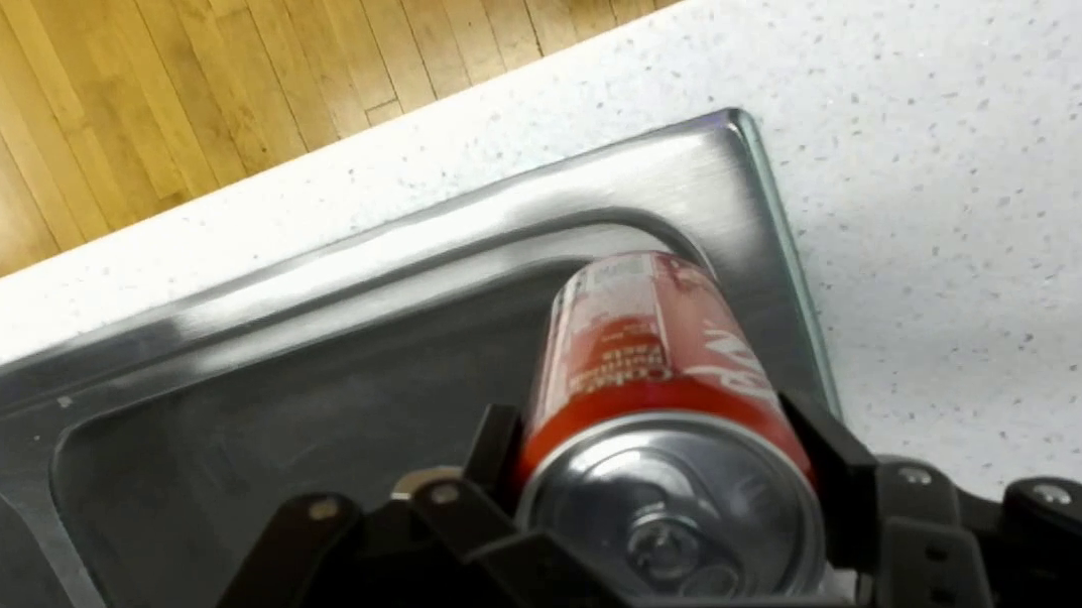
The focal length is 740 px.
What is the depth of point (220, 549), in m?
0.520
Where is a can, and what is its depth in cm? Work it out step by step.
Location: (663, 472)
Edges: (526, 424), (789, 424)
Apparent size = 789 - 526 = 263 px
Physical size ≈ 4.9 cm
Distance = focal length * physical size / apparent size = 740 * 4.9 / 263 = 13.8 cm
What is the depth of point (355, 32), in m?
1.128
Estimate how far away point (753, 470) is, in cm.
13.0
